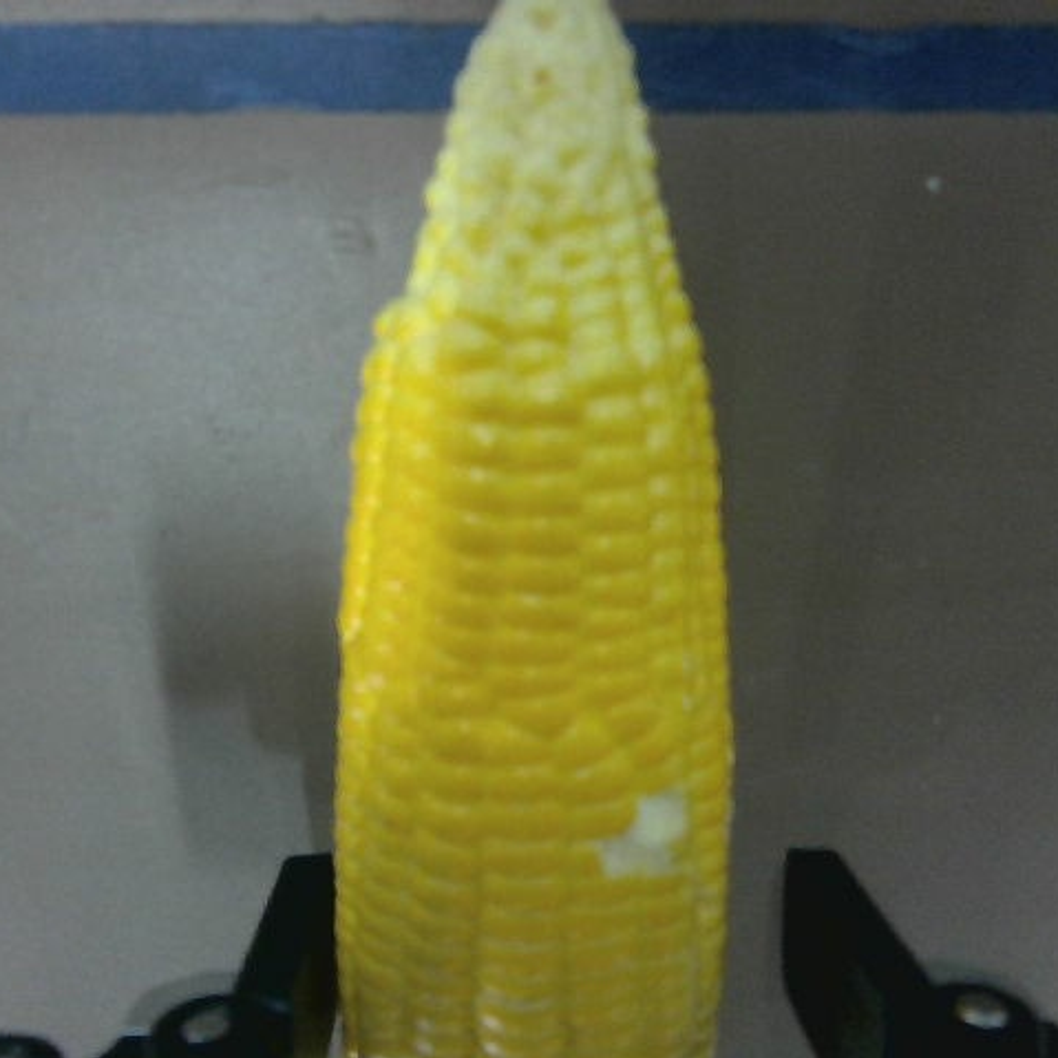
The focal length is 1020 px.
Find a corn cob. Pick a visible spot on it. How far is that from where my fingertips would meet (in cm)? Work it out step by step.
Where the fingertips would meet: at (555, 900), depth ≈ 16.0 cm
Corn cob: at (537, 716), depth ≈ 10.8 cm
Forward = object depth − fingertip depth = 10.8 − 16.0 = -5.2 cm
Right of the fingertips ≈ -0.6 cm
Down from the fingertips ≈ -3.9 cm
Straight-line distance = √(forward² + right² + down²) = √((-5.2)² + (-0.6)² + (-3.9)²) = 6.5 cm
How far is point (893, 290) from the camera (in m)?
0.134
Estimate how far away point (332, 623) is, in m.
0.145
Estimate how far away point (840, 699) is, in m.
0.154
